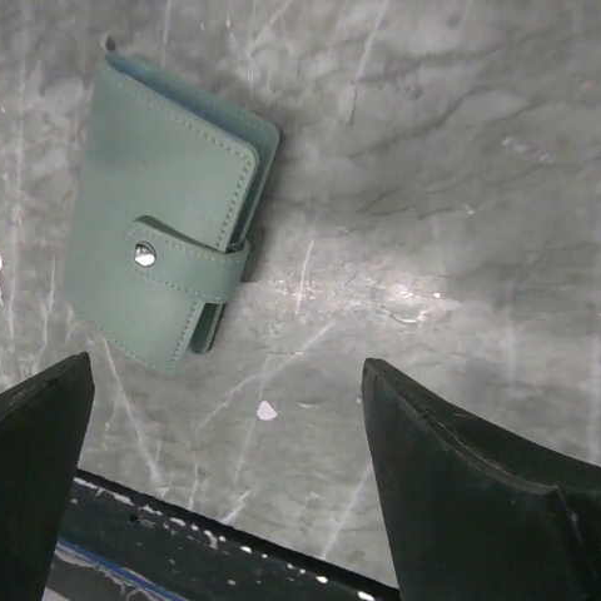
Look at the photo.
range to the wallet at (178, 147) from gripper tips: 81 mm.
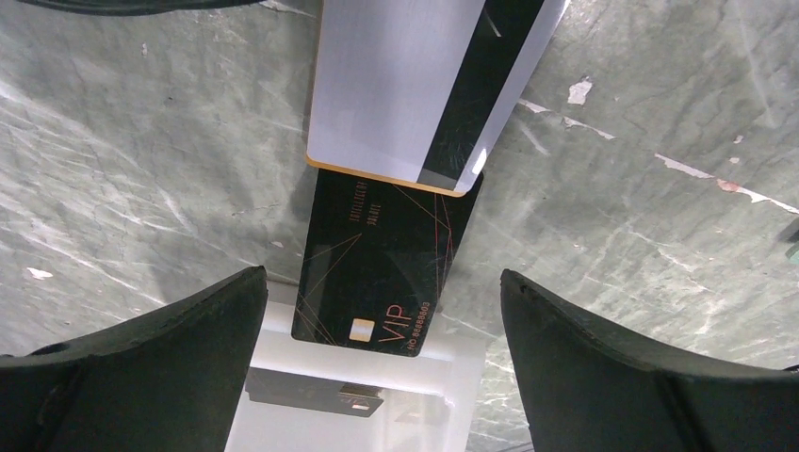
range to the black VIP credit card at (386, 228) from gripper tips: 18 mm.
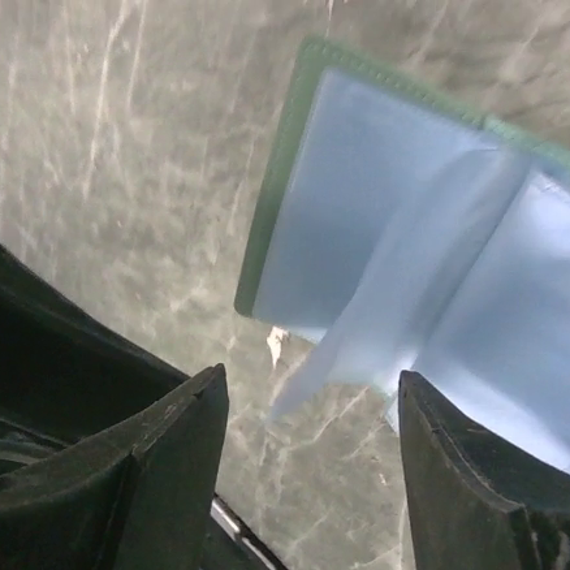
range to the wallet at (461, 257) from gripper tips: 62 mm.
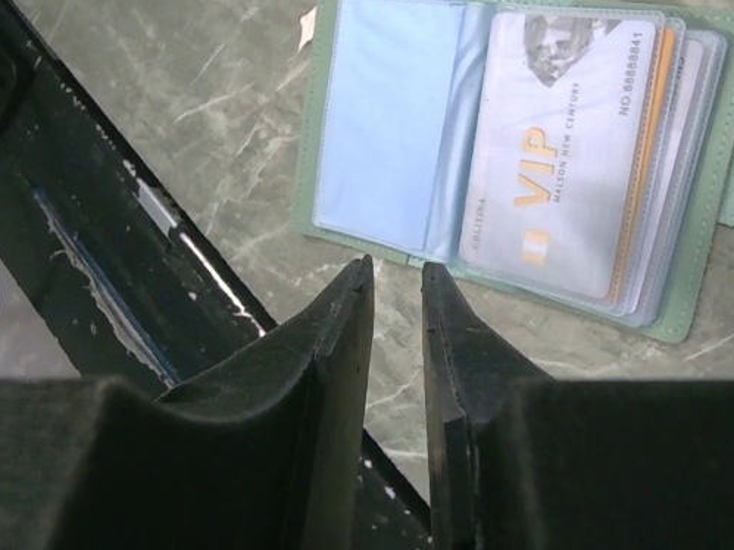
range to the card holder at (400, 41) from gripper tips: 113 mm.
